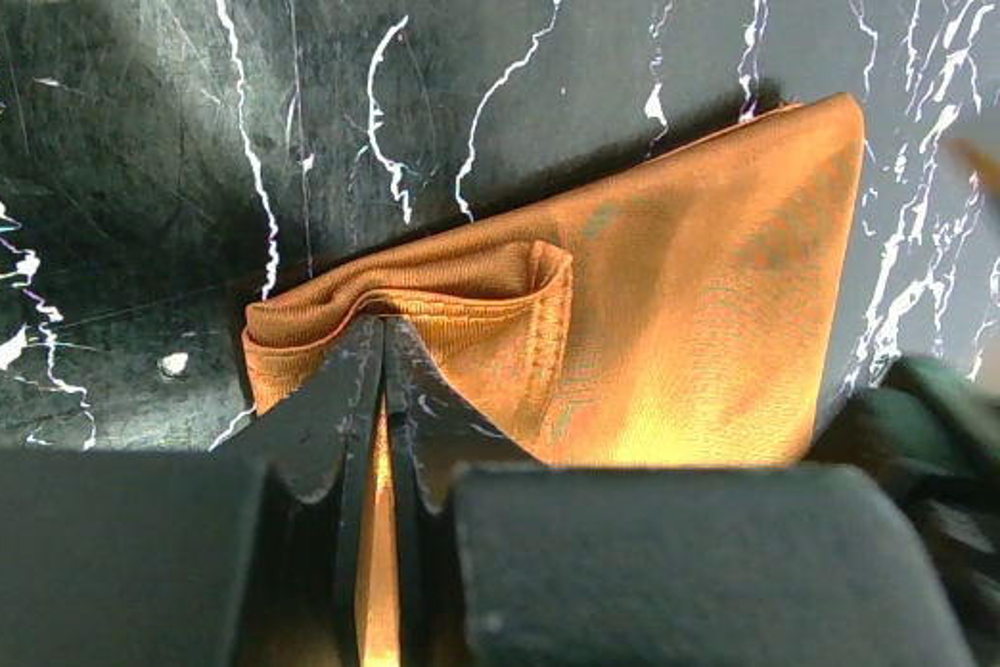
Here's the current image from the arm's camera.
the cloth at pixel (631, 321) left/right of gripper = right
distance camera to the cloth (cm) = 18.7
